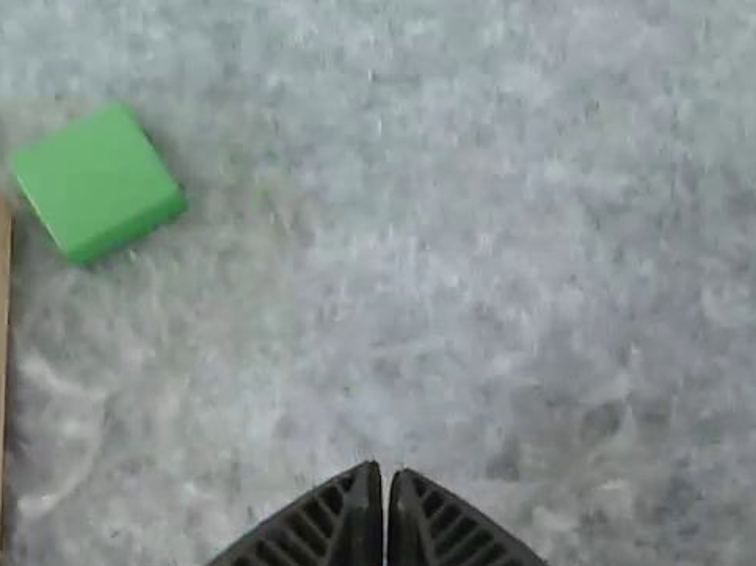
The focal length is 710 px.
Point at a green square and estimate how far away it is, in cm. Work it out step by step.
Position in the image: (96, 182)
Edge pixels: (39, 214), (155, 151)
Span in pixels = √((155 − 39)² + (214 − 151)²) = 132 px
True span ≈ 3.5 cm
Depth = focal length × true span ÷ span in pixels = 710 × 3.5 ÷ 132 = 18.8 cm
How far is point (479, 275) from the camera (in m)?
0.20
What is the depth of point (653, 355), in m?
0.20
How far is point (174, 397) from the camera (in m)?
0.19
